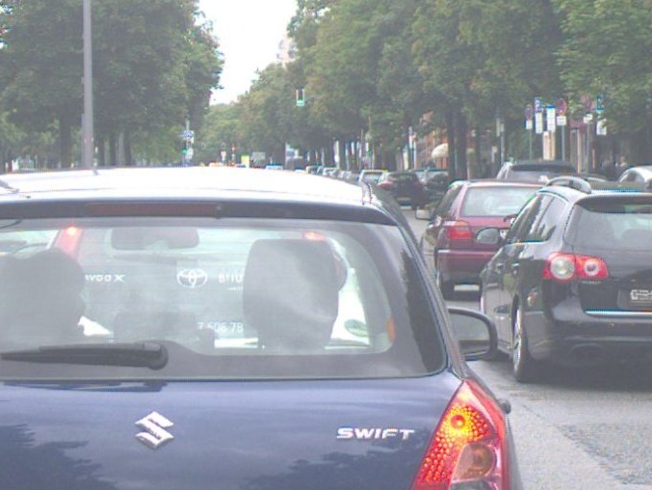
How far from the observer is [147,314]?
679 centimetres

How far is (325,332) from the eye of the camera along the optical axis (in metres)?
7.11

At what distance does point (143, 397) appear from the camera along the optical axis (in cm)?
676

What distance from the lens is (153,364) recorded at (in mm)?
7153

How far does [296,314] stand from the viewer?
276 inches

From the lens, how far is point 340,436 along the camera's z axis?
22.4 feet

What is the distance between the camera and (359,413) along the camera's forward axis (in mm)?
6791

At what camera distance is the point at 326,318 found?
7.20m

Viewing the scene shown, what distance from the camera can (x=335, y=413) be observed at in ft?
22.2
